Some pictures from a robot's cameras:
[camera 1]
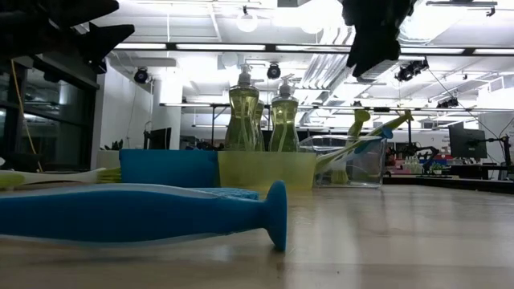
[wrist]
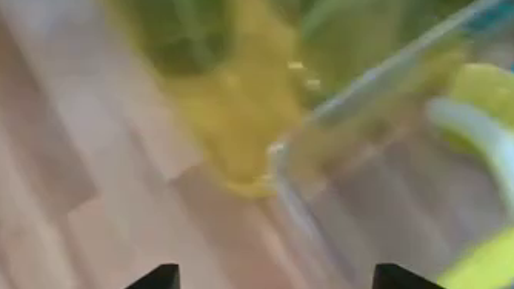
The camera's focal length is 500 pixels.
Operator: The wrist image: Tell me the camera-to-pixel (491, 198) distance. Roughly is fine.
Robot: The camera is 33 centimetres from pixel (491, 198).
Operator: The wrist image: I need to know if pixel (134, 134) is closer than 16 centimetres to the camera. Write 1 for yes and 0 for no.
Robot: 0
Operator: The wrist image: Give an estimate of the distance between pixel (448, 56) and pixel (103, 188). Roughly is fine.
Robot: Best guess: 24 centimetres.
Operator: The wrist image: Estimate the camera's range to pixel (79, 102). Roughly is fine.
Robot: It's roughly 37 centimetres from the lens.
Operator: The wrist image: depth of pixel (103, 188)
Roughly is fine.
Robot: It's 34 centimetres away.
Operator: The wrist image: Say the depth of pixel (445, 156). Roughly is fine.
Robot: 34 centimetres.
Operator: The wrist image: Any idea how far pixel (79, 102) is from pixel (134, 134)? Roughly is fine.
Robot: Roughly 5 centimetres.
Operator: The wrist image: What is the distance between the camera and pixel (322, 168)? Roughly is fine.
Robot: 34 centimetres.
